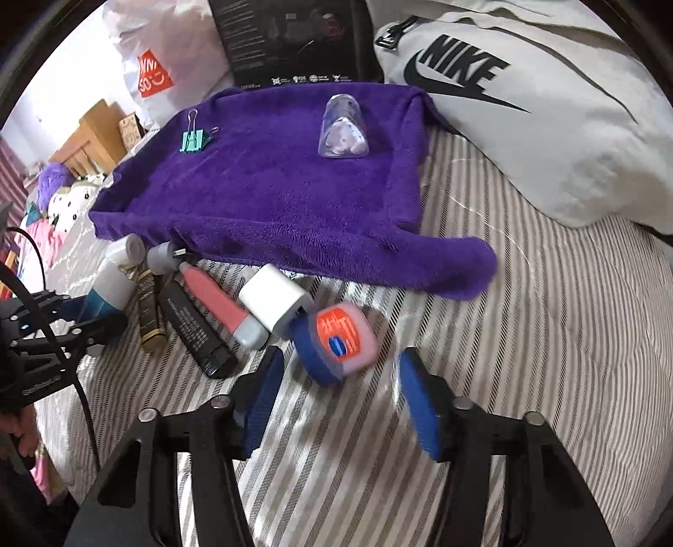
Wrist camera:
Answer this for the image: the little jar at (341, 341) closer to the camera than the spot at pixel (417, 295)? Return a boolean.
True

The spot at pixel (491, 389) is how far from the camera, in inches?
Looks like 4.3 in.

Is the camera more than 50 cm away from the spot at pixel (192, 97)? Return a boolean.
False

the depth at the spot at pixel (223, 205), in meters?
I'd say 0.182 m.

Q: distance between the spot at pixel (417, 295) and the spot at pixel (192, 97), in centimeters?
Roughly 44.1 cm in a straight line.

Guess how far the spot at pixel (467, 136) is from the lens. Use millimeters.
Close to 183 mm.

